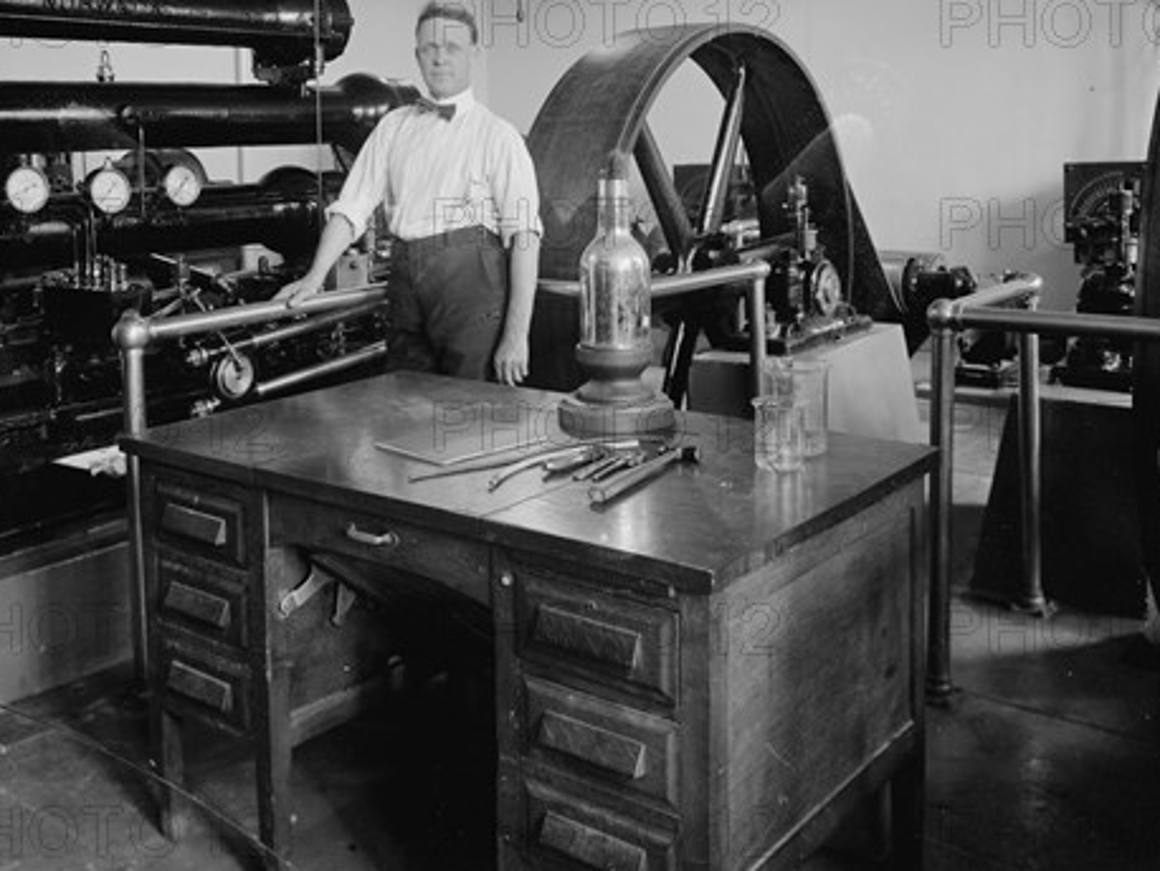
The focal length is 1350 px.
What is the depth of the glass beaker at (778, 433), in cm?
173.2
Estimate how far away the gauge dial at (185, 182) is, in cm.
332.2
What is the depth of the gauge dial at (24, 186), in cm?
293.4
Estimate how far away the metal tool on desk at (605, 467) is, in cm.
174.3
